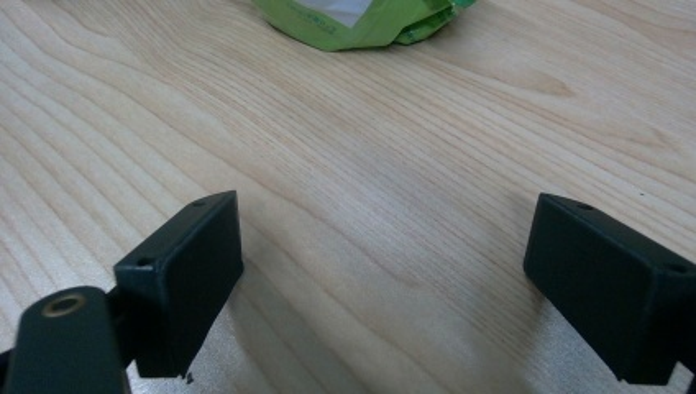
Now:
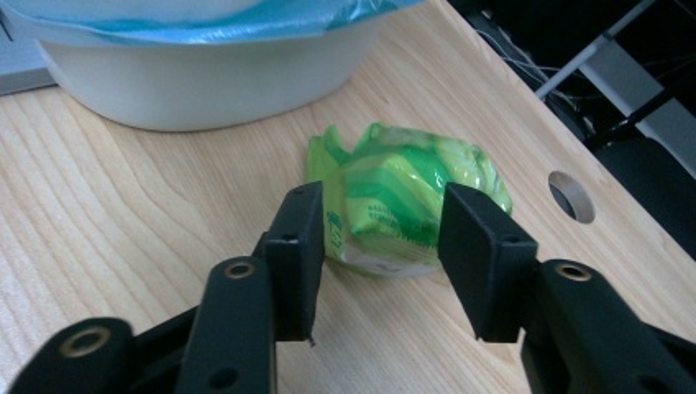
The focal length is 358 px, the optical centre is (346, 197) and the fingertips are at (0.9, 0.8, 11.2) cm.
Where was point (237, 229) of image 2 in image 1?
[163, 45]
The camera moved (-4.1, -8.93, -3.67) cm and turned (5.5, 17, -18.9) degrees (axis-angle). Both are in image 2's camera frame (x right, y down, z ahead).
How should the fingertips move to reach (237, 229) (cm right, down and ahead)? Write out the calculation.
Same point in image 1: (163, 45)
Lens distortion: small
With the camera's turn undone = (163, 45) rotated by (-5.5, -17, 18.9) degrees = (86, -18)
Disparity in y = -18 − 229 = -247 px
Pixels from centre = -18 − 197 = -215 px
Depth = (focal length × move down − pixels from centre × move ahead) ÷ disparity = (358 × (-8.93) − (-215) × (-3.67)) ÷ (-247) = (-3196.94 − 789.05) ÷ (-247) = -3985.99 ÷ (-247) = 16.1 cm
Right of the camera = (x − centre x) × depth ÷ focal length = (237 − 346) × 16.1 ÷ 358 = -4.9 cm
Down from the camera = (y − centre y) × depth ÷ focal length = (229 − 197) × 16.1 ÷ 358 = 1.4 cm
From the fingertips = (right, down, depth) − fingertips = (-4.9, 1.4, 16.1) − (0.9, 0.8, 11.2) = (-5.8, 0.6, 4.9) cm
Would closing now pinch that exact spot? no
